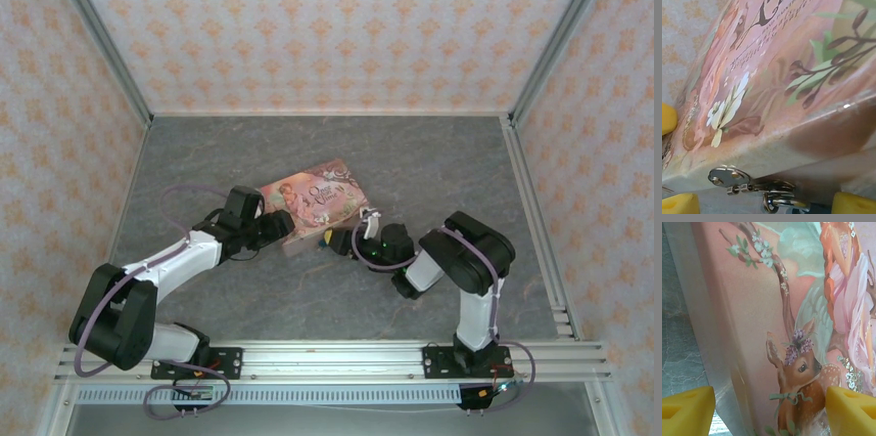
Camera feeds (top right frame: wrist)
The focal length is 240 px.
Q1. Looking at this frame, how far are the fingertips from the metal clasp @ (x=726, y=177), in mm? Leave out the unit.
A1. 20

